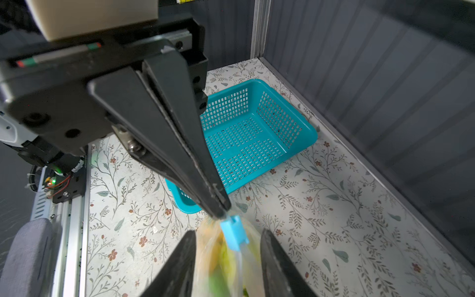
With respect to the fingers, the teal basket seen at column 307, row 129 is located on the right.
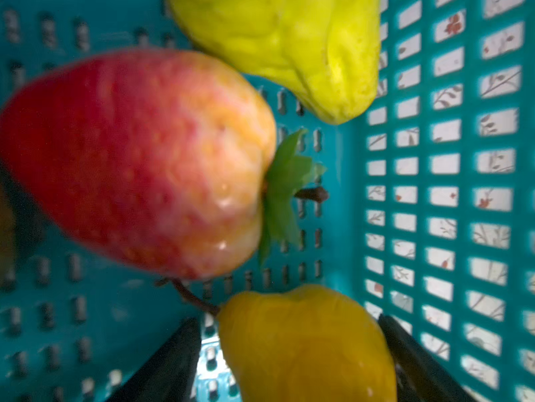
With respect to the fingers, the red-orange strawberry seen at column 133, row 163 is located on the left.
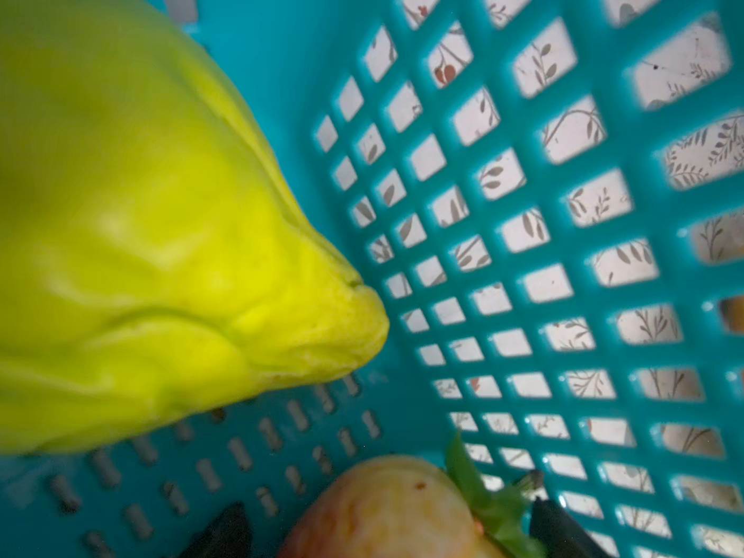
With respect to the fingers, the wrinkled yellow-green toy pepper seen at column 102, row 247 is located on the left.
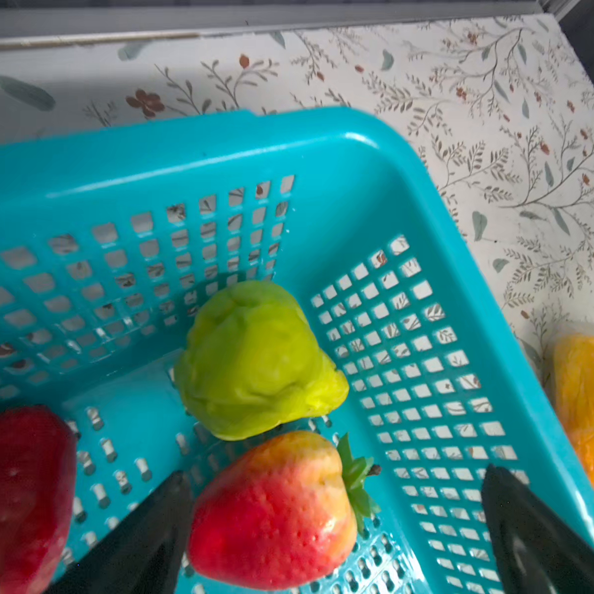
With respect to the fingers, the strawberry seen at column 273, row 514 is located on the left.
